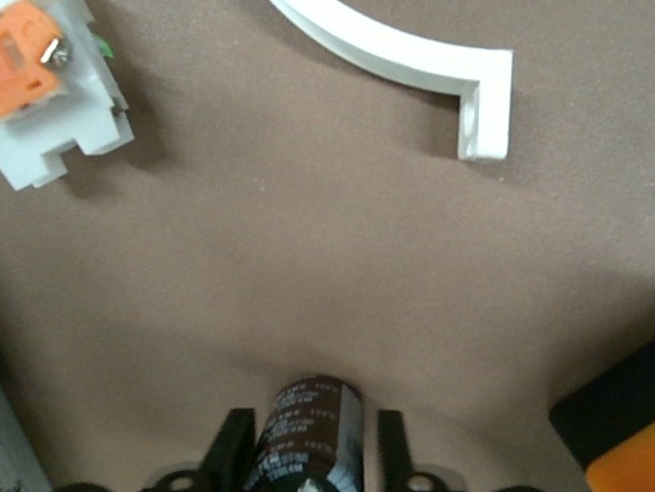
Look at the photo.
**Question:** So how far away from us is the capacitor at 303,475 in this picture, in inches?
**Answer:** 4.8 in.

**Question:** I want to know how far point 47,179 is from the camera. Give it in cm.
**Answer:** 14.0 cm.

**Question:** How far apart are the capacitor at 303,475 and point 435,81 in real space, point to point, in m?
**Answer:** 0.097 m.

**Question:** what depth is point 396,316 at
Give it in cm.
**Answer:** 16.0 cm.

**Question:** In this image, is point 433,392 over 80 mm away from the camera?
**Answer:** Yes.

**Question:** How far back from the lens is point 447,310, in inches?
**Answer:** 6.2 in.

